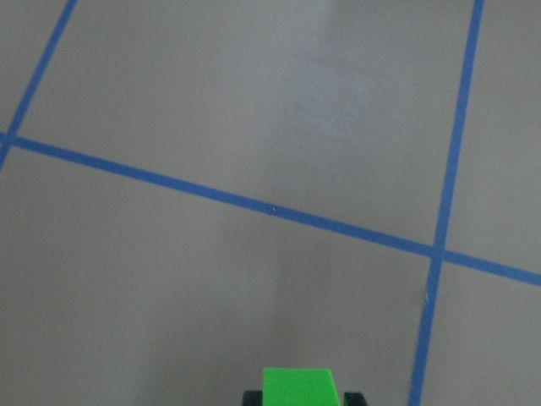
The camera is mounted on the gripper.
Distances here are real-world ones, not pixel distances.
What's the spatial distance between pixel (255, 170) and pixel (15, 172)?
about 21.9 cm
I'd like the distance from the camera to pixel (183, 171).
about 35.7 cm
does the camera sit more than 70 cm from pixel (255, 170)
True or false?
false
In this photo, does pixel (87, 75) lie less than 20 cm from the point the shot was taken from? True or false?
false
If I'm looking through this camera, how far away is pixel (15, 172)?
about 35.6 cm
